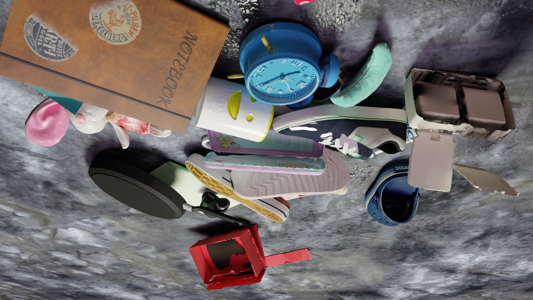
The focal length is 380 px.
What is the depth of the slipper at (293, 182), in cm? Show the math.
Edges: (231, 182), (348, 169)
True span parallel to the image plane ≈ 23.2 cm
Span in the image = √((348 − 231)² + (182 − 169)²) = 118 px
Distance = focal length × true span / span in the image = 380 × 23.2 / 118 = 74.7 cm
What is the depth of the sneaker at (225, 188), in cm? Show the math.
Edges: (185, 161), (288, 215)
True span parallel to the image plane ≈ 24.2 cm
Span in the image = √((288 − 185)² + (215 − 161)²) = 116 px
Distance = focal length × true span / span in the image = 380 × 24.2 / 116 = 79.3 cm
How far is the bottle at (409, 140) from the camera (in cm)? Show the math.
Edges: (371, 157), (413, 128)
True span parallel to the image plane ≈ 9.3 cm
Span in the image = √((413 − 371)² + (157 − 128)²) = 51 px
Distance = focal length × true span / span in the image = 380 × 9.3 / 51 = 69.3 cm
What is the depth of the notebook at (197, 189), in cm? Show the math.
Edges: (162, 164), (230, 208)
True span parallel to the image plane ≈ 19.8 cm
Span in the image = √((230 − 162)² + (208 − 164)²) = 81 px
Distance = focal length × true span / span in the image = 380 × 19.8 / 81 = 92.9 cm
